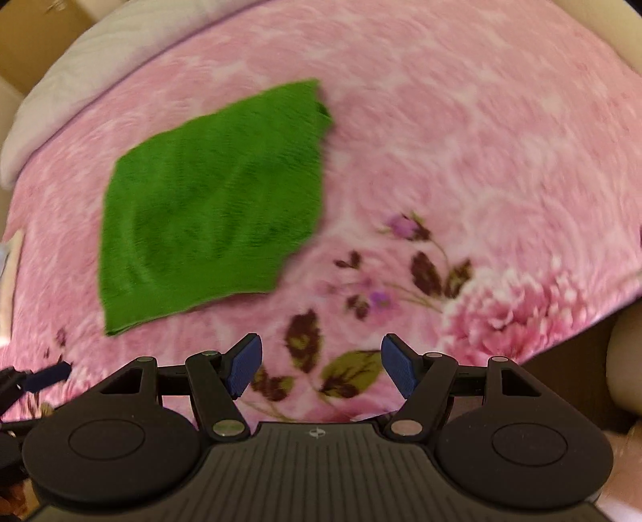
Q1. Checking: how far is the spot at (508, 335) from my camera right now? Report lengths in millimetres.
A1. about 253 millimetres

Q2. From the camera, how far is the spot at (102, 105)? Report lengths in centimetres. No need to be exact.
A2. about 60 centimetres

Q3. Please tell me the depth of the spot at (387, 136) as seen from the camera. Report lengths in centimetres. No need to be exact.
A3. about 35 centimetres

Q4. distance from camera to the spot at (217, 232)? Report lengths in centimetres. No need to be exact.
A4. about 34 centimetres

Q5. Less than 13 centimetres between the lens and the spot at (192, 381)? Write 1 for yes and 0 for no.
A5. 1

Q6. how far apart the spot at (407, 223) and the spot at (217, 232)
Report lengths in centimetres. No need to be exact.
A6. about 22 centimetres

